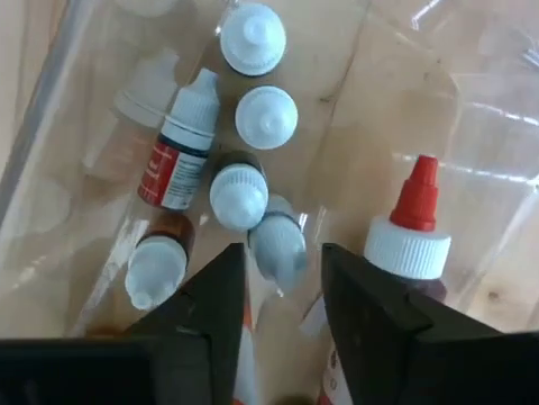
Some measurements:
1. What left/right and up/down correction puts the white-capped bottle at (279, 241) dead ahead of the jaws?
0.4 centimeters to the left / 0.6 centimeters up
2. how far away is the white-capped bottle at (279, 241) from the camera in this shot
approximately 10.9 centimeters
